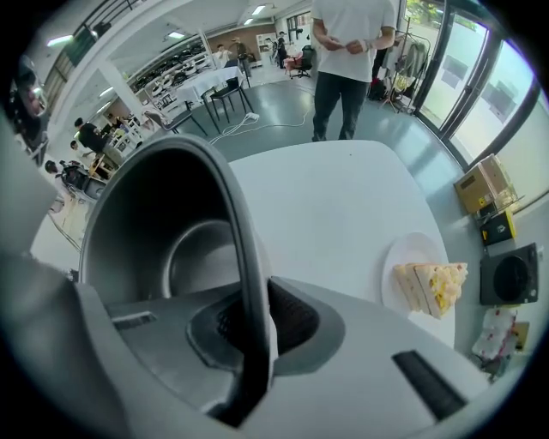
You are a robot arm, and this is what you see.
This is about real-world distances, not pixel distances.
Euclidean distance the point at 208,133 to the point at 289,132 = 4.1 ft.
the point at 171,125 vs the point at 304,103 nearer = The point at 171,125.
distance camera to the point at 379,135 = 4.1 ft.
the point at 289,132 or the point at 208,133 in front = The point at 289,132.
